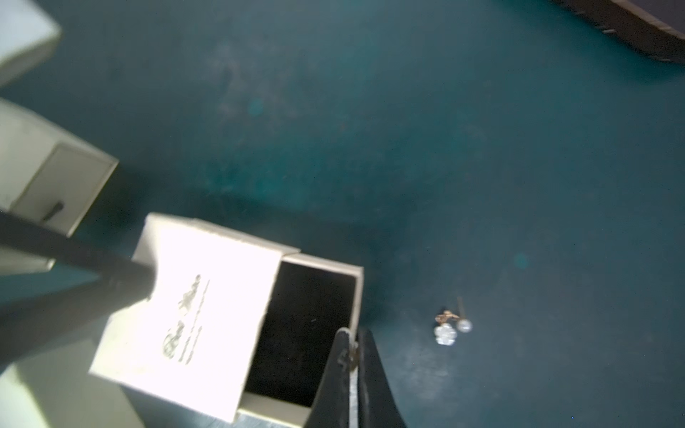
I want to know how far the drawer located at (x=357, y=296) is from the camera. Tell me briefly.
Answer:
Looks like 125 millimeters.
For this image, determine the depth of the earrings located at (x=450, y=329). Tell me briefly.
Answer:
Estimated at 154 millimeters.
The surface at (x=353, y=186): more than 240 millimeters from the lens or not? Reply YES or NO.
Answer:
NO
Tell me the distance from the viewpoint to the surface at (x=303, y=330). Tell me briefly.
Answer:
Approximately 124 millimeters.
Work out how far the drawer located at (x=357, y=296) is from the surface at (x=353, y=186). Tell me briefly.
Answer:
Looks like 75 millimeters.
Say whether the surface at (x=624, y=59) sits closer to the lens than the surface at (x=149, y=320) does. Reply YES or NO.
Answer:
NO
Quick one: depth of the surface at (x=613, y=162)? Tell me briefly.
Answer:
The surface at (x=613, y=162) sits about 172 millimeters away.
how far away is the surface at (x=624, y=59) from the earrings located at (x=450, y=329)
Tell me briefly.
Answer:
They're about 234 millimeters apart.
